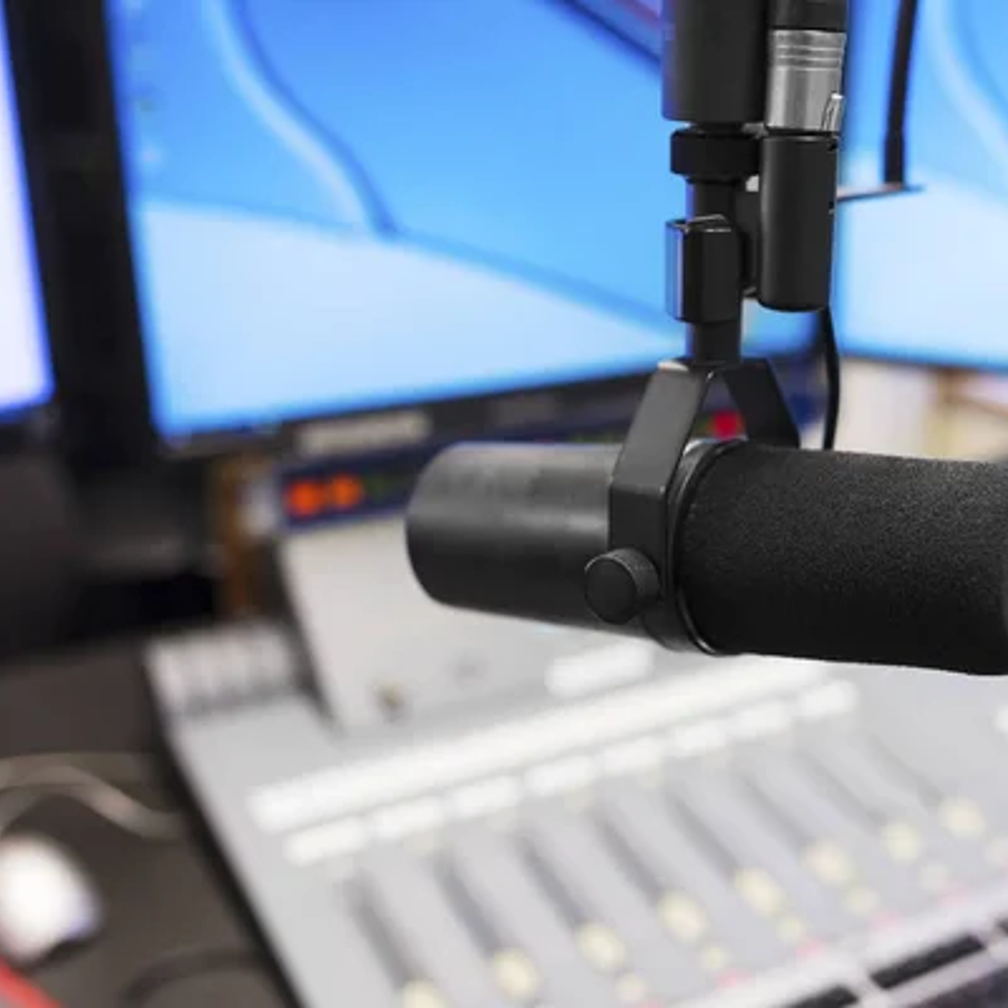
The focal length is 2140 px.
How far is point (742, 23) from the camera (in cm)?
55.9
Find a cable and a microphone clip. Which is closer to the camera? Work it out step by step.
Cable: at (830, 376), depth ~ 65.9 cm
Microphone clip: at (669, 490), depth ~ 59.2 cm
Compare the depths: 59.2 < 65.9
Closer: microphone clip
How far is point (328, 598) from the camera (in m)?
1.032
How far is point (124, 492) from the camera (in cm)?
119.2
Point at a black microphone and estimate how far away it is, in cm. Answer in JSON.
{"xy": [762, 548], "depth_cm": 58.3}
